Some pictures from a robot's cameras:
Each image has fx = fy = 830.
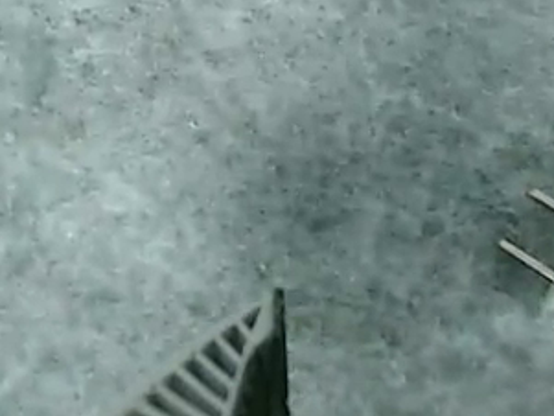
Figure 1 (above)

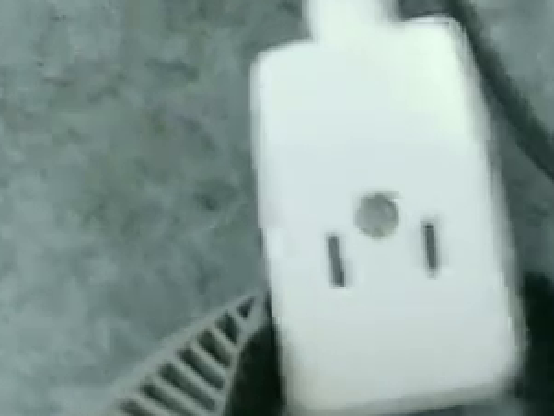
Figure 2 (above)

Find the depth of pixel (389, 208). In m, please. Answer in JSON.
{"answer_m": 0.099}
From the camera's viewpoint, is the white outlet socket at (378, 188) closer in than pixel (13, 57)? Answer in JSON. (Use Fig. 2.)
{"answer": true}
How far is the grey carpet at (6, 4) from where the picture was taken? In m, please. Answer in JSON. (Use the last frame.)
{"answer_m": 0.130}
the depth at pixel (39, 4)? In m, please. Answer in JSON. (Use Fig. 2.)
{"answer_m": 0.129}
